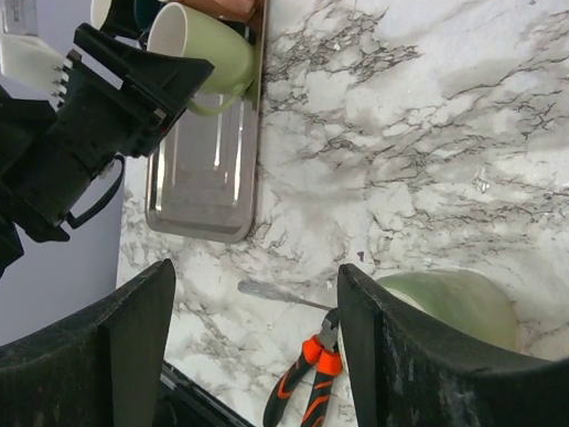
| the spot at pixel (116, 137) depth estimate | 13.7 inches. |
| the spot at pixel (317, 110) distance from viewpoint | 16.7 inches. |
| the spot at pixel (6, 335) distance from lens | 27.1 inches. |
| camera depth of the spot at pixel (172, 320) | 23.9 inches. |
| the spot at pixel (344, 254) camera distance | 15.4 inches. |
| the spot at pixel (308, 157) z-depth | 16.9 inches. |
| Euclidean the spot at pixel (6, 335)–the spot at pixel (322, 180) | 24.0 inches. |
| depth reading for the spot at pixel (322, 180) | 16.3 inches. |
